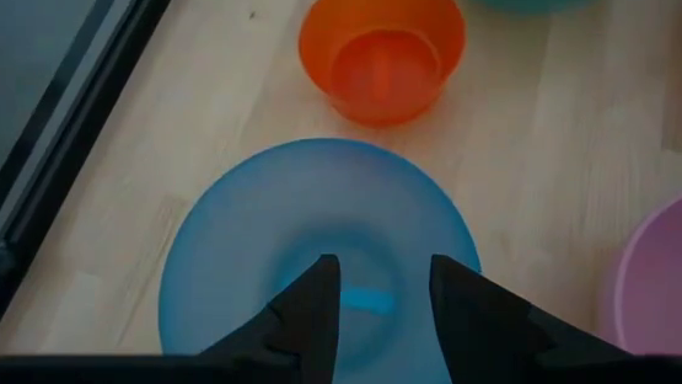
### depth from camera for the spot at (413, 5)
A. 0.041 metres B. 0.158 metres C. 0.308 metres D. 0.081 metres
C. 0.308 metres

### I'm checking: the spot at (35, 303) further than 0.2 metres from the camera?
A. No B. Yes
B. Yes

### Distance of the spot at (218, 52) from the lens?
A. 0.357 metres B. 0.210 metres
A. 0.357 metres

### dist the spot at (435, 64) to the spot at (646, 219)?
A. 0.184 metres B. 0.108 metres
A. 0.184 metres

### What is the true 3D distance from the spot at (629, 15) to the spot at (32, 44)?
A. 5.711 metres B. 1.788 metres C. 3.195 metres D. 1.000 metres
B. 1.788 metres

### If I'm looking through this camera, how far away is the spot at (32, 44)?
A. 1.446 metres B. 2.260 metres
A. 1.446 metres

